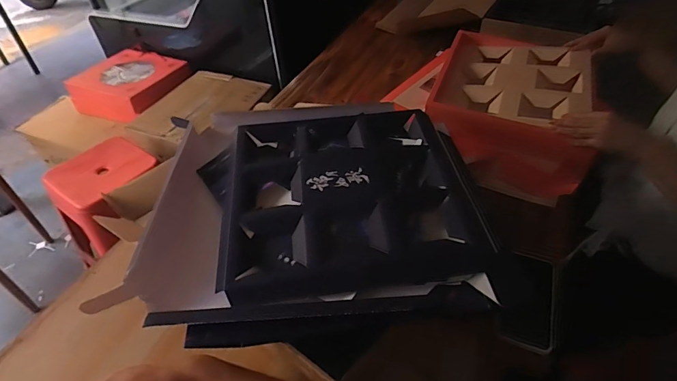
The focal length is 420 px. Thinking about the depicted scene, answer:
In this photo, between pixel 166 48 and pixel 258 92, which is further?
pixel 166 48

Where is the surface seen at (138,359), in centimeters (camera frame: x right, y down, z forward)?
(-28.8, 24.3, 59.7)

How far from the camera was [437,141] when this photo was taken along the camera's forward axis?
659mm

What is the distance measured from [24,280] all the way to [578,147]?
2141mm

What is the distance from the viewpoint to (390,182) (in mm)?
592

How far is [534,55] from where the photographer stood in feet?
3.311

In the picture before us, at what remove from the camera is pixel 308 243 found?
1.742ft

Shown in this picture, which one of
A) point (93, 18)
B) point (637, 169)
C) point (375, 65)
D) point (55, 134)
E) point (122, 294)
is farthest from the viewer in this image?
point (93, 18)

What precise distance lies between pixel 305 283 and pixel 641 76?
0.904 m

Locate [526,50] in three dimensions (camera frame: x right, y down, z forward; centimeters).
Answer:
(46.3, -34.5, 102.3)

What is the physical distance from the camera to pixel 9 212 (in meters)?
2.108

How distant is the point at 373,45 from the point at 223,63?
1.055 meters

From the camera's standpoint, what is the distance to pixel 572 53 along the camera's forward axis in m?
0.962

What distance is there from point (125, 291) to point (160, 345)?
0.503 feet

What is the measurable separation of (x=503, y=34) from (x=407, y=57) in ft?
0.855

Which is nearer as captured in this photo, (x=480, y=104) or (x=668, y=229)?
(x=668, y=229)

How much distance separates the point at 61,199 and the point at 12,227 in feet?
3.256

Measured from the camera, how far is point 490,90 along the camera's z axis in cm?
93.1

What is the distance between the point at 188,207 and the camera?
0.655 metres

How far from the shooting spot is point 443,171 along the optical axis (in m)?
0.615

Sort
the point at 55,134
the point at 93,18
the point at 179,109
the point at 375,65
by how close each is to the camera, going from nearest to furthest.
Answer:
the point at 375,65 < the point at 179,109 < the point at 55,134 < the point at 93,18

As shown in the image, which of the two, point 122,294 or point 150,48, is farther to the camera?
point 150,48

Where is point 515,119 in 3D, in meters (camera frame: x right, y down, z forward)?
(0.352, -0.140, 0.826)
